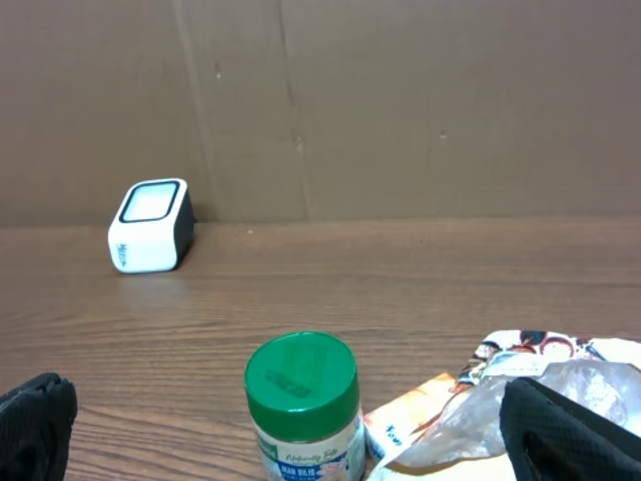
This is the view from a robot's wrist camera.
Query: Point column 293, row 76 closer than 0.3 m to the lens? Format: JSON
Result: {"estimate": false}
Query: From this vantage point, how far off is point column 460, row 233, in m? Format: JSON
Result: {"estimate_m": 0.574}
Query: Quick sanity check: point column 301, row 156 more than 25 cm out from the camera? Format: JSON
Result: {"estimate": true}
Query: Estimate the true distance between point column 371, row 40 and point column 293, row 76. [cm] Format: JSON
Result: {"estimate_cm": 11.1}
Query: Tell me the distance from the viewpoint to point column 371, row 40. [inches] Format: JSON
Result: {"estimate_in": 21.3}
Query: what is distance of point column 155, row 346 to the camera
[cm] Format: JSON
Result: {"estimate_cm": 41.9}
